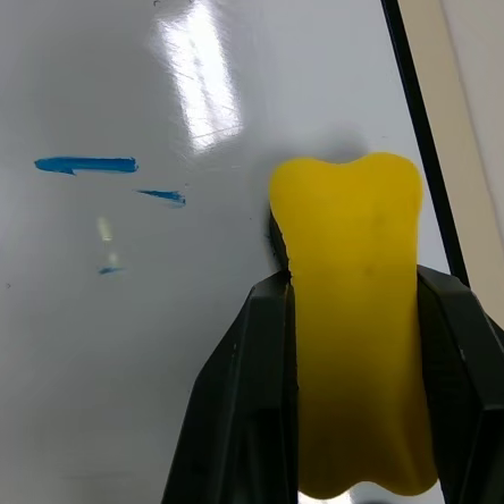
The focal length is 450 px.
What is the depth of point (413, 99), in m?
0.12
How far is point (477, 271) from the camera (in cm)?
12.2
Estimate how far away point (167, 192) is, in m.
0.10
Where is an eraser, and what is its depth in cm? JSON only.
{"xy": [353, 313], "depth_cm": 8.4}
